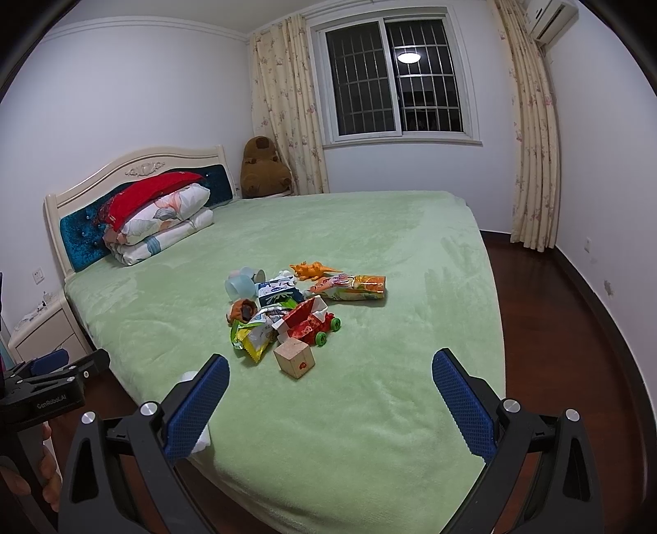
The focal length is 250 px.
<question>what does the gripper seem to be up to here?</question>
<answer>It looks set to pick up or sort the pile of small items on the bed.</answer>
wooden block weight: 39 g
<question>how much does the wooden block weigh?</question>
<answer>The wooden block weighs 39 g.</answer>
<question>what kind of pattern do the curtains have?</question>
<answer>They have a small floral-looking print on a cream background.</answer>
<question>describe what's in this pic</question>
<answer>A bedroom with a large bed holding a pile of small toys and packages in the middle, folded bedding and a brown plush by the headboard, and gripper jaws in the foreground.</answer>
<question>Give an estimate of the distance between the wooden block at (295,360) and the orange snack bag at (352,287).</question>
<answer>184 mm</answer>
